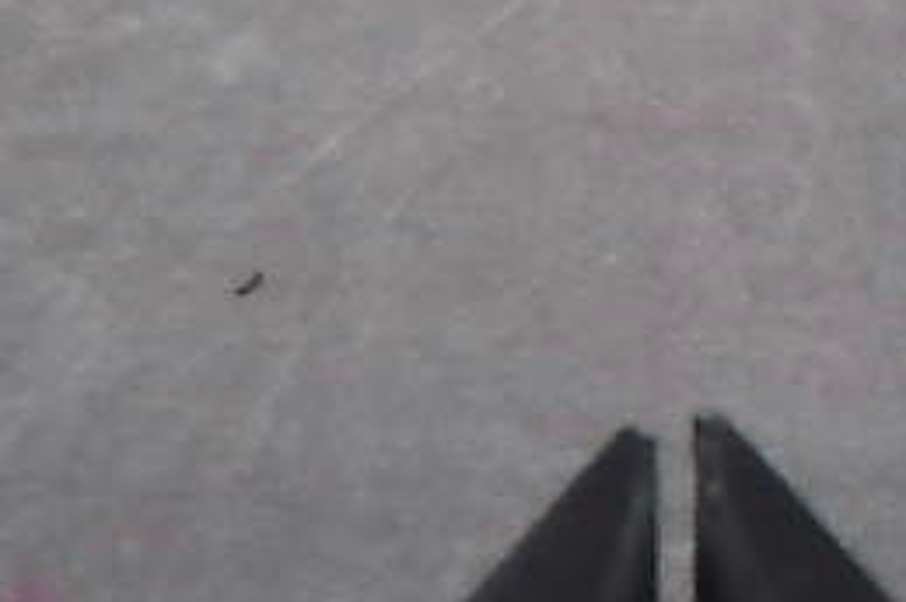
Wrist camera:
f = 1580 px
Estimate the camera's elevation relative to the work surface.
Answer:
20.4 centimeters
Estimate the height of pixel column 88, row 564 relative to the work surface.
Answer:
0.0 centimeters
